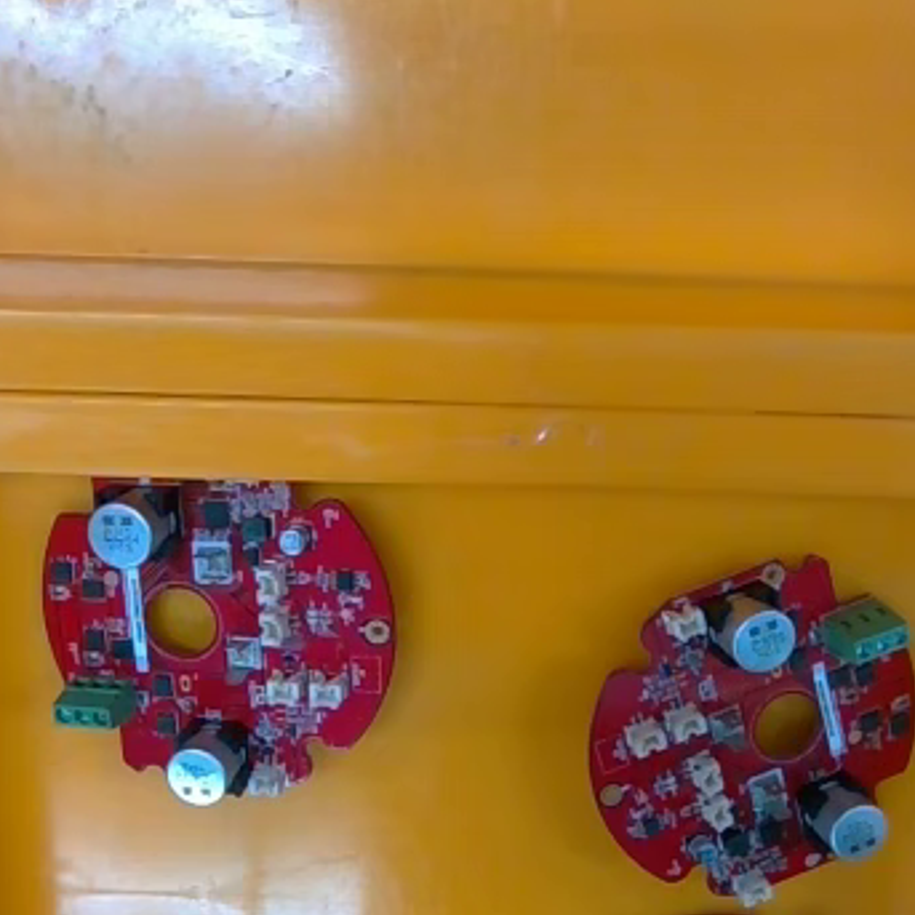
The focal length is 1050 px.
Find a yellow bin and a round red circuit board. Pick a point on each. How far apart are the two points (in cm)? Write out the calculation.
Yellow bin: pixel (782, 153), depth ≈ 23.6 cm
Round red circuit board: pixel (310, 633), depth ≈ 25.8 cm
Gap across the image ≈ 15.5 cm
Depth gap = 25.8 - 23.6 = 2.2 cm
Distance = √(gap across the image² + depth gap²) = √(15.5² + 2.2²) = 15.7 cm
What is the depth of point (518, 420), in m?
0.19
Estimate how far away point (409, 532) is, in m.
0.26
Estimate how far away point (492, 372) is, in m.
0.19
